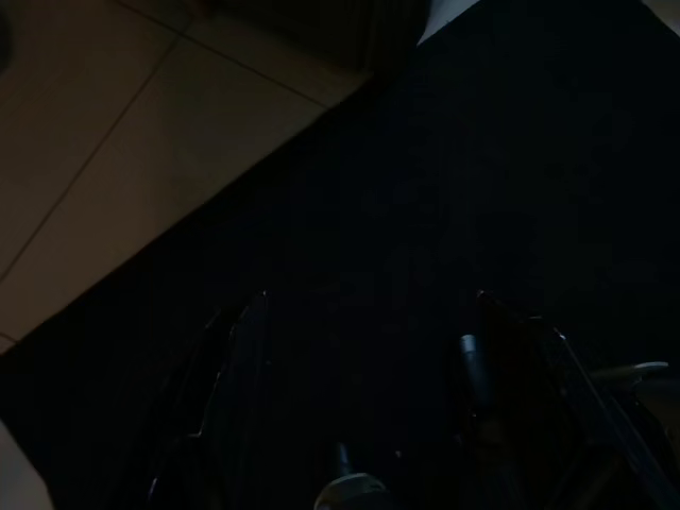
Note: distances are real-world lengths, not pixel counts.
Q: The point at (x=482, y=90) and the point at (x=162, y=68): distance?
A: 61.5 cm
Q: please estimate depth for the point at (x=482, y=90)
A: 79.4 cm
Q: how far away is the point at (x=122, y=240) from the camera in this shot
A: 71.4 cm
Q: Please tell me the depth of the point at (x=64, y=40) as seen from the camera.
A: 80.6 cm
